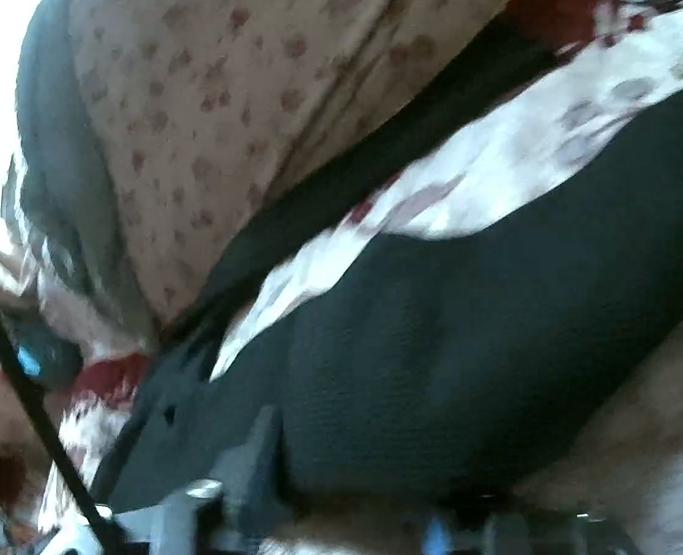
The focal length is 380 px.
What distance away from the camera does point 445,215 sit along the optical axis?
177 millimetres

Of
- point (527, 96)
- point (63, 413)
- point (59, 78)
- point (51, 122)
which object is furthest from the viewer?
point (63, 413)

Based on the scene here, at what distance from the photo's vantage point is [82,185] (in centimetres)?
52.1

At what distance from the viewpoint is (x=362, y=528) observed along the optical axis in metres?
0.113

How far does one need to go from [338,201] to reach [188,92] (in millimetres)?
297

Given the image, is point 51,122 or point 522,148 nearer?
point 522,148

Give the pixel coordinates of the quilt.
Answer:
(241, 40)

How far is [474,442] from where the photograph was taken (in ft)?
0.230

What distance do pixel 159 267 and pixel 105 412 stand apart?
350mm

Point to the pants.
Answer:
[486,328]

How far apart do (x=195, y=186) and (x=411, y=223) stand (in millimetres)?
359

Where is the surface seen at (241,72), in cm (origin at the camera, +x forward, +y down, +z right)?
(37.8, -23.9, -11.2)

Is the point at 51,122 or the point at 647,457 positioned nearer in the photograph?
the point at 647,457

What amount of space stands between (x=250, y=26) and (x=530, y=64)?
31.3 cm

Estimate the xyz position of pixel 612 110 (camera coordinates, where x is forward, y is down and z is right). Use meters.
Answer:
(0.130, -0.083, 0.126)

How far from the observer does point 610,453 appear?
0.232 ft

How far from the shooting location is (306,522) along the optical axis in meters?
0.134

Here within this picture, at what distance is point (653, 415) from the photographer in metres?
0.067

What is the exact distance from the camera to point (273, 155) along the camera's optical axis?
1.297 ft
